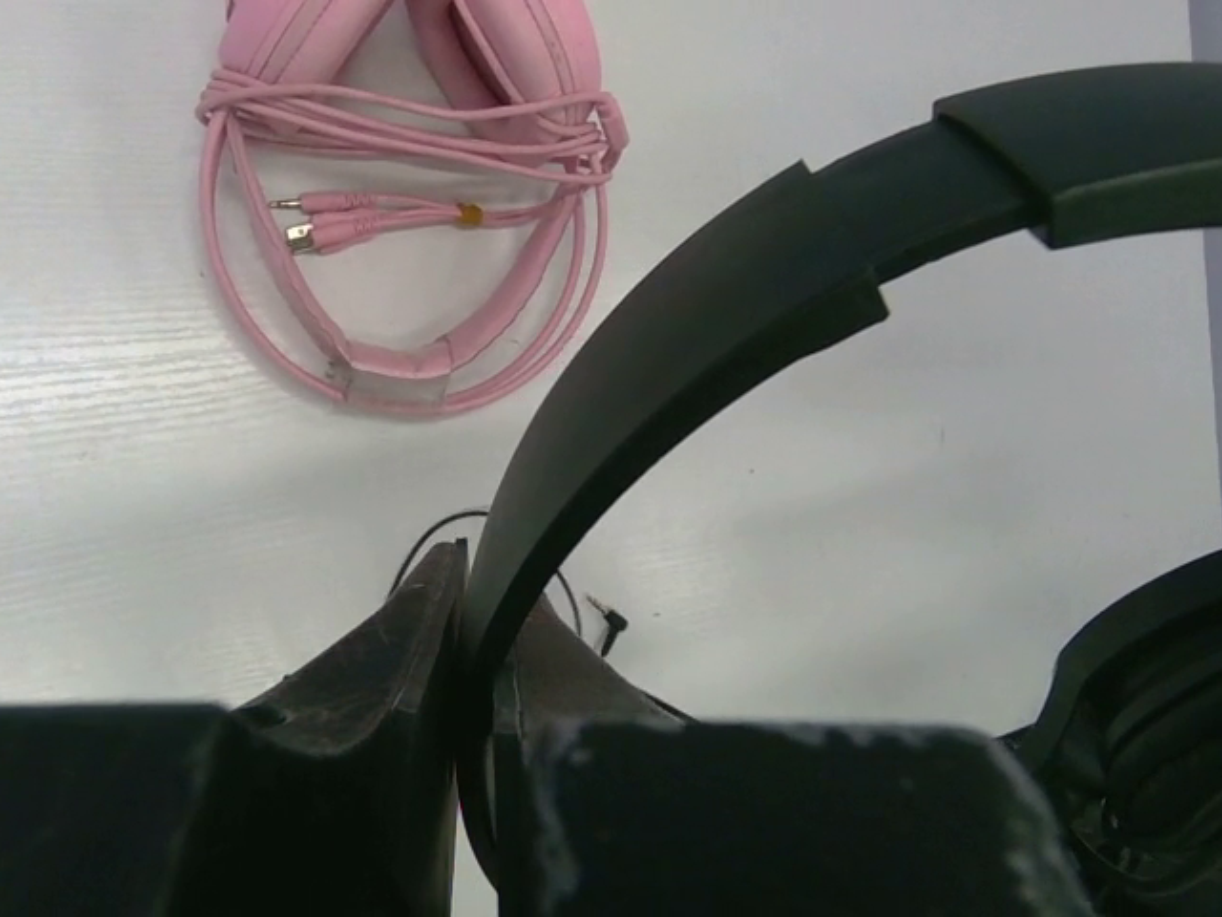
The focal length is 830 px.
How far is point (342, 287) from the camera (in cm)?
38.9
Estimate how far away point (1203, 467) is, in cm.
65.2
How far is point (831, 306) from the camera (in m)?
0.067
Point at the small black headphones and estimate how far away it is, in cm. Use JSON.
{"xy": [1117, 151], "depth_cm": 6.3}
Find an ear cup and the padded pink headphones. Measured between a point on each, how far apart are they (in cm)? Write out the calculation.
Ear cup: at (291, 39), depth ≈ 29.6 cm
Padded pink headphones: at (510, 48), depth ≈ 32.0 cm
Gap across the image ≈ 7.9 cm
Depth gap = 32.0 - 29.6 = 2.4 cm
Straight-line distance = sqrt(gap across the image^2 + depth gap^2) = sqrt(7.9^2 + 2.4^2) = 8.3 cm
